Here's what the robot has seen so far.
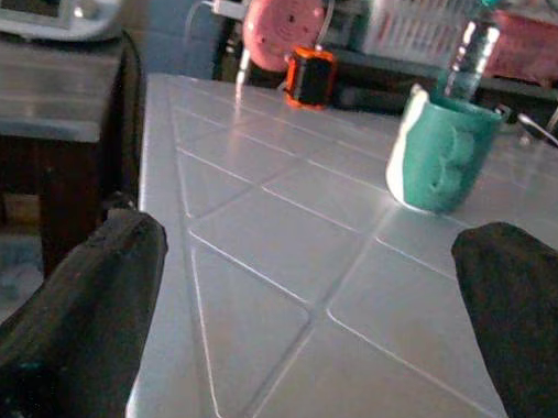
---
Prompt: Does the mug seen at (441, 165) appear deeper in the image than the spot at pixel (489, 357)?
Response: Yes.

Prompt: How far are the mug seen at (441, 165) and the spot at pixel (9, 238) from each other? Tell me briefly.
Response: Roughly 89.2 centimeters in a straight line.

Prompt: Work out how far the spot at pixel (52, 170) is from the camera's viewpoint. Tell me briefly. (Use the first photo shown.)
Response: Roughly 46.6 centimeters.

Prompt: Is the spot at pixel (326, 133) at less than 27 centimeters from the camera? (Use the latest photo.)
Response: No.

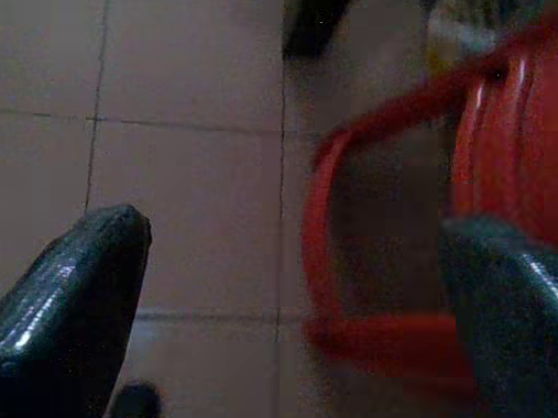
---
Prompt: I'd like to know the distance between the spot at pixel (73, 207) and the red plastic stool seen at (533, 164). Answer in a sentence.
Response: The distance is about 59.1 centimeters.

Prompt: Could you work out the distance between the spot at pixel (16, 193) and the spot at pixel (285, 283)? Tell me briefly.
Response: About 41.7 centimeters apart.

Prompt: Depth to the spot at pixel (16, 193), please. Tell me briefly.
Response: 63.5 centimeters.

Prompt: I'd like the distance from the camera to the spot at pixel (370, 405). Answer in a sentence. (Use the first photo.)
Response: The depth is 19.5 centimeters.

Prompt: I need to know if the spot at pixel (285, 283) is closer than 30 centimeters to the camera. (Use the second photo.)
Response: No.

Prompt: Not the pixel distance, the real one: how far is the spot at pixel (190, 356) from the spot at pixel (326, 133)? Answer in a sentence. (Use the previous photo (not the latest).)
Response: They're about 44.8 centimeters apart.

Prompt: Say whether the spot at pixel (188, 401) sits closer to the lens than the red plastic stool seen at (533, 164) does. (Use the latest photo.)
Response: No.

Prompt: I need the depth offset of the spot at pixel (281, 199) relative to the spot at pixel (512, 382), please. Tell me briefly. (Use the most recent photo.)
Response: Close to 63.1 centimeters.

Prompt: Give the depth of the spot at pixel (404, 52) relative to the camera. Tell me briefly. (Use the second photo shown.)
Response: Looks like 80.9 centimeters.

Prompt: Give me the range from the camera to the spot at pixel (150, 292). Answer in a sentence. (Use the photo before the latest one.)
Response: Its depth is about 9.0 centimeters.

